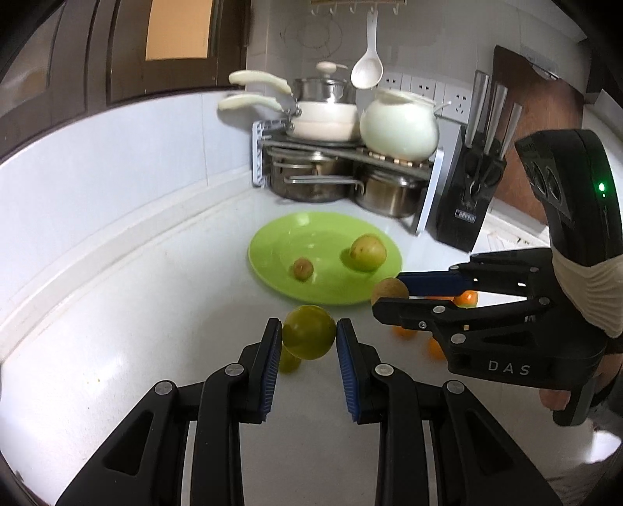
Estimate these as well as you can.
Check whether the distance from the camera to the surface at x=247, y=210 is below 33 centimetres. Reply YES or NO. NO
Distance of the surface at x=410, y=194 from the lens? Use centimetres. I'd say 44.9 centimetres.
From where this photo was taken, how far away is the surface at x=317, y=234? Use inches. Roughly 15.6 inches from the viewpoint.
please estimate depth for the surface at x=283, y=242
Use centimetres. Close to 37.0 centimetres.
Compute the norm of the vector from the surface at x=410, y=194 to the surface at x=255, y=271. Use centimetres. My estimate is 34.6 centimetres.
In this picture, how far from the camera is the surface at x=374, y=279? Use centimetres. The camera is 30.3 centimetres from the surface at x=374, y=279.
